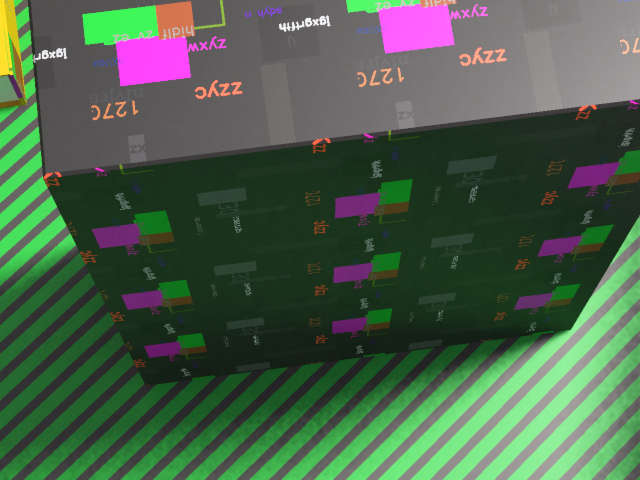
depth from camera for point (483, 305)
About 527 mm

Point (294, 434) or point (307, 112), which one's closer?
Point (307, 112)

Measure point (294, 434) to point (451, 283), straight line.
About 104 mm

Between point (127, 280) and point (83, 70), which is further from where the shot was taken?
Point (127, 280)

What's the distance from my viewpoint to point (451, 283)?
About 496 mm

